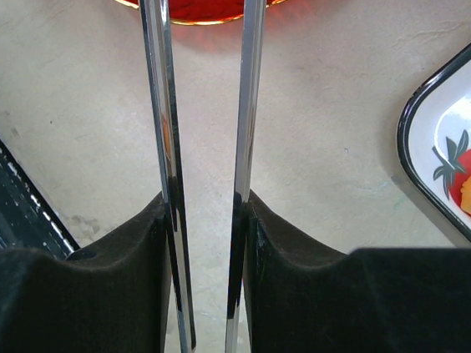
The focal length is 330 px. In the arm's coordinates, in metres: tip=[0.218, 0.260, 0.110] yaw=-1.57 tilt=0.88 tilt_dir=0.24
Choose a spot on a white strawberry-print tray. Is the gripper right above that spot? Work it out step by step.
White strawberry-print tray: pixel (434, 123)
Where the gripper would land: (245, 172)
Gap right in the picture ~ 0.120 m
Gap up in the picture ~ 0.033 m
Picture right, in the arm's axes = (cos(yaw), sin(yaw)) = (cos(-1.57), sin(-1.57)) = (0.001, -1.000)
Picture up, in the arm's axes = (-sin(yaw), cos(yaw)) = (1.000, 0.001)
Move = gap right * picture right + gap up * picture up = 0.120 * (0.001, -1.000) + 0.033 * (1.000, 0.001) = (0.033, -0.120) m
Goal = tip + move = (0.218, 0.260) + (0.033, -0.120) = (0.251, 0.140) m
Distance to move = sqrt(0.033**2 + (-0.120)**2) = 0.124 m
Lined up (within 0.02 m)? 0.124 >= 0.02, so no
